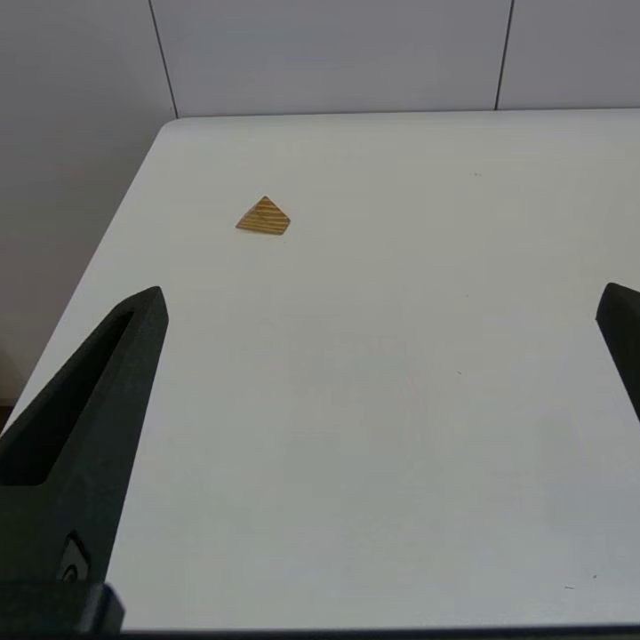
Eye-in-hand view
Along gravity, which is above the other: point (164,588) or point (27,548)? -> point (27,548)
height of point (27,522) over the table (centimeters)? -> 25.6 cm
